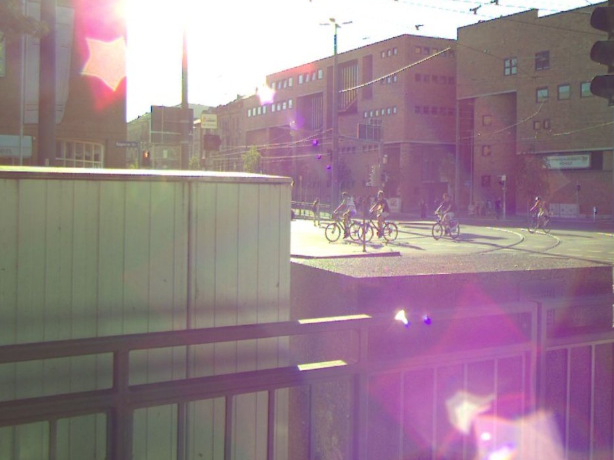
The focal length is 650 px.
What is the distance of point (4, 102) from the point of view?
85.0 feet

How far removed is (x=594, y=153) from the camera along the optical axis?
70.4 meters

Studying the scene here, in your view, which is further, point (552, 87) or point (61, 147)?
point (552, 87)

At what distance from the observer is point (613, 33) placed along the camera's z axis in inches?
200

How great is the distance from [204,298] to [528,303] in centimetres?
479

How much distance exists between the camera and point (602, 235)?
24.7 m

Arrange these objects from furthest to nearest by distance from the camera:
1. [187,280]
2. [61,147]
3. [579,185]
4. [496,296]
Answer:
[579,185]
[61,147]
[187,280]
[496,296]

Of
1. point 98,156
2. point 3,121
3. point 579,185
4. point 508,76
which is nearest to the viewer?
point 3,121

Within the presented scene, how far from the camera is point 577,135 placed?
63.6 m

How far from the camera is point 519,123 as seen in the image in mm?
68615

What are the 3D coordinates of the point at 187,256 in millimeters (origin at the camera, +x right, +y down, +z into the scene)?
(-2964, 623, 16555)

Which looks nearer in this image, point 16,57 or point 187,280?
point 187,280

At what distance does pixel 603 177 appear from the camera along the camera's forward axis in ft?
201

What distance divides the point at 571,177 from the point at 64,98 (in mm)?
51994

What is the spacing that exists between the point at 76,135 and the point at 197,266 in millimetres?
17332

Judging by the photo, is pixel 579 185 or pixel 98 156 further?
pixel 579 185

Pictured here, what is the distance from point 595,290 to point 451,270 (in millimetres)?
3278

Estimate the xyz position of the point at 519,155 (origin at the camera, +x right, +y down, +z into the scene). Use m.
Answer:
(20.25, -6.74, 60.91)

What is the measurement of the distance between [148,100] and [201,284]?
22.6 meters

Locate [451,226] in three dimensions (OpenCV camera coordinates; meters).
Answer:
(6.07, -0.15, 27.18)

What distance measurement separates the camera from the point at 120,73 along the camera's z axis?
2771 cm

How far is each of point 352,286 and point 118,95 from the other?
64.3ft

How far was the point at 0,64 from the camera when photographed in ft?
85.1
